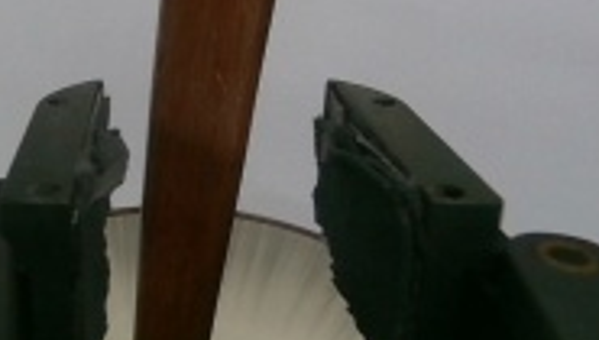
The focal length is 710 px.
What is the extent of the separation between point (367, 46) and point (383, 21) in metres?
0.012

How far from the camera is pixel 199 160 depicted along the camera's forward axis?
3.18 inches

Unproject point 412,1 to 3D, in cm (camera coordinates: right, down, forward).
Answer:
(3.7, -5.7, 24.6)

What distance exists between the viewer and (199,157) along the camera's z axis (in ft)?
0.265

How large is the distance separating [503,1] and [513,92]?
0.035 meters

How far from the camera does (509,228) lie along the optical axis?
22.1cm

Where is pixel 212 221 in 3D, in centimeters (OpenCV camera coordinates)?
(-1.0, 0.6, 8.3)

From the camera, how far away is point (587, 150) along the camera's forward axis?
238 millimetres

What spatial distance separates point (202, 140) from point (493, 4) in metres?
0.196

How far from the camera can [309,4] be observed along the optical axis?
0.774 ft

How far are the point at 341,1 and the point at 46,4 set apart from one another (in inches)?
3.85

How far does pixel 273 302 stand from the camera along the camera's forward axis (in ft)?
0.562

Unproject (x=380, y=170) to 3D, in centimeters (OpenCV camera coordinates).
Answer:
(0.9, 0.0, 8.7)

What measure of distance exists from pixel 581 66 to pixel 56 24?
0.563 feet

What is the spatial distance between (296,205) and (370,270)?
0.118m

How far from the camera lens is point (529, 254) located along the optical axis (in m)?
0.076

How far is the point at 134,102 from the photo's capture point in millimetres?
208

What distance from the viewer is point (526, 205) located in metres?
0.226
